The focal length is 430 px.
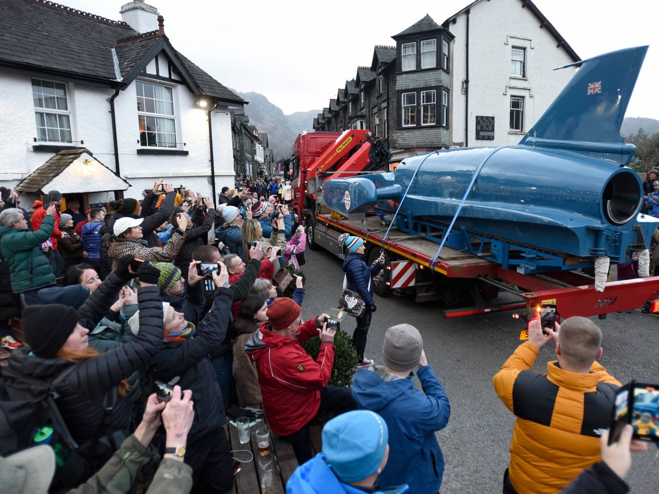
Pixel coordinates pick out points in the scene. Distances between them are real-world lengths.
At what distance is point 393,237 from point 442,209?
1.40m

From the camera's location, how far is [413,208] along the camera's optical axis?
305 inches

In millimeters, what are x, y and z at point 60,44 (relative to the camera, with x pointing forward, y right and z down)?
(11907, -7237, -5457)

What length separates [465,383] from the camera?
4935mm

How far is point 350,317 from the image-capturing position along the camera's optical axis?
25.1ft

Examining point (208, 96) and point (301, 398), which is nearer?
point (301, 398)

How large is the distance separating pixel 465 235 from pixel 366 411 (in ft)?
17.7

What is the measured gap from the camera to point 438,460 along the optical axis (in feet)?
7.99

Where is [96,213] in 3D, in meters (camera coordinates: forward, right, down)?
(6.79, -3.58, -0.52)

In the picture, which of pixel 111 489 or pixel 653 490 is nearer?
pixel 111 489

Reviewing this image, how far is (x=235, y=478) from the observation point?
289cm

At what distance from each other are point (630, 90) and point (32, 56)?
12.5 m

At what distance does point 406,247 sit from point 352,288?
192cm

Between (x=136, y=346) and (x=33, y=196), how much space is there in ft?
33.3

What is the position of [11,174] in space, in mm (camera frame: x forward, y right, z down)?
(10491, -7478, -1716)

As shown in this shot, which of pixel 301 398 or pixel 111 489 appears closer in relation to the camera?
pixel 111 489

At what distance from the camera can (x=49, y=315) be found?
206cm

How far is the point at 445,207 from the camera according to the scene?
6736 mm

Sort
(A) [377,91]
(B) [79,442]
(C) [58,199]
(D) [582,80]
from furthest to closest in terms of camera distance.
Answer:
(A) [377,91] → (C) [58,199] → (D) [582,80] → (B) [79,442]

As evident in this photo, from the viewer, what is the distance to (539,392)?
209 centimetres

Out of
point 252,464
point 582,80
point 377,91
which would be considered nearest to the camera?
point 252,464

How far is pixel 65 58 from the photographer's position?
11.5 meters

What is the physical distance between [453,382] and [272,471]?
110 inches
